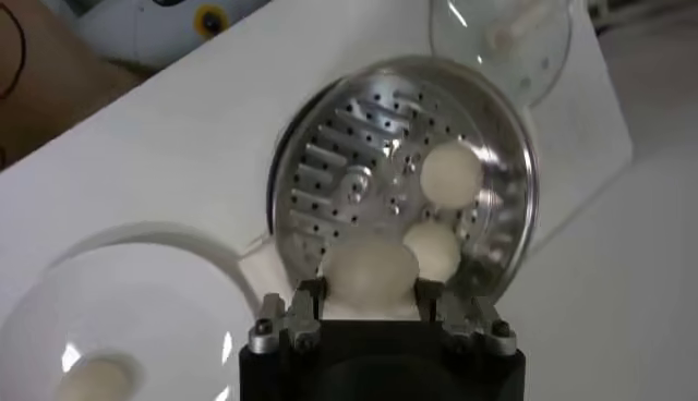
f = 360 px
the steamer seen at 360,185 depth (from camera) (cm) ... 40.5
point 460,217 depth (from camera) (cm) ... 45.0
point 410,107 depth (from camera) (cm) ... 41.0
